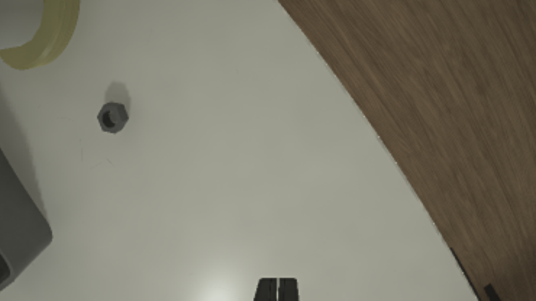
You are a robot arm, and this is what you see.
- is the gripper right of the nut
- Yes
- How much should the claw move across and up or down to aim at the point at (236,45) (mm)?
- Left: 29 millimetres and up: 90 millimetres
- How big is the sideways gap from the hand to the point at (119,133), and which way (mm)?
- Left: 121 millimetres
